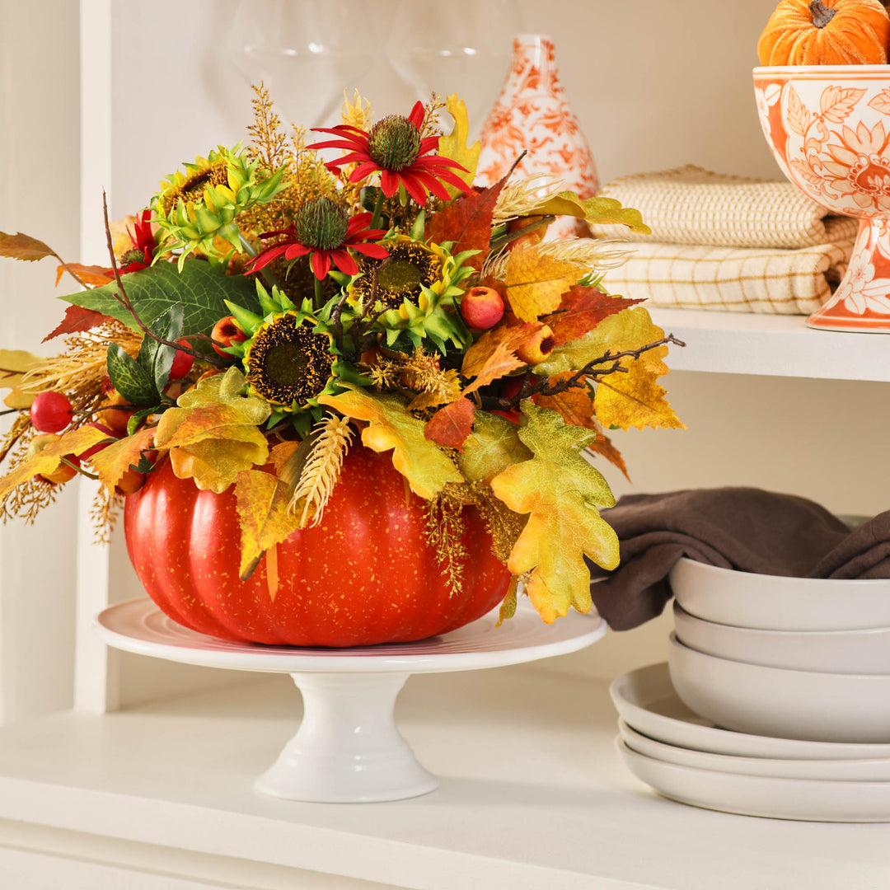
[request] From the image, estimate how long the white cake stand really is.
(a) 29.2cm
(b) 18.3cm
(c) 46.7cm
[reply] a
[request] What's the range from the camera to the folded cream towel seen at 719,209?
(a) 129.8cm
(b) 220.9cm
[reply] a
